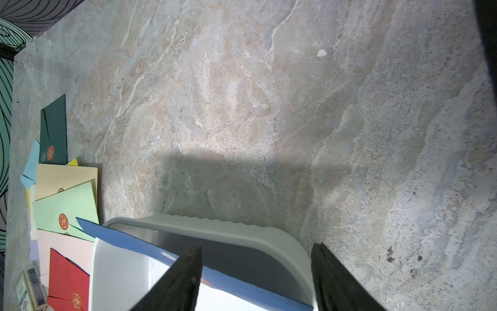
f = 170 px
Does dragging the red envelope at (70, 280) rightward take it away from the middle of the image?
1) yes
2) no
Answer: 2) no
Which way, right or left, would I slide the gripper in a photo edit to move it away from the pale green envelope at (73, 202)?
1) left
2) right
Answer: 2) right
